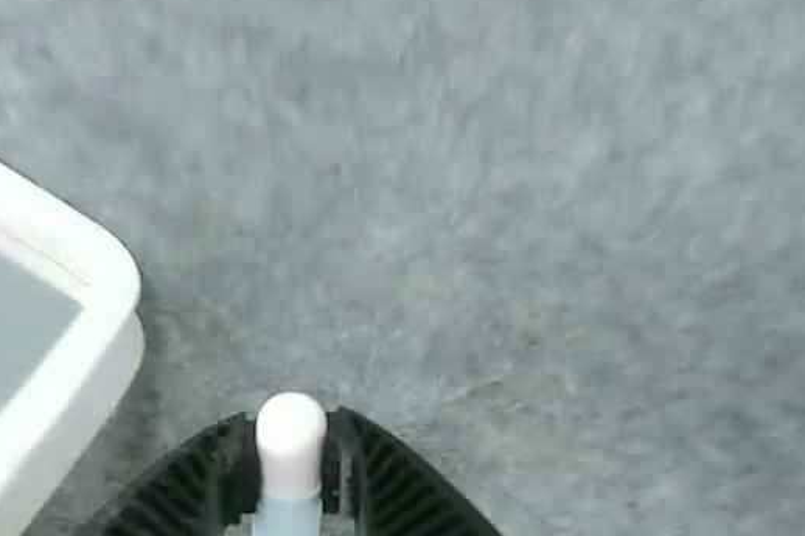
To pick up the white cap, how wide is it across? Approx. 1.2 cm.
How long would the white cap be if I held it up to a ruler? Approx. 1.9 cm.
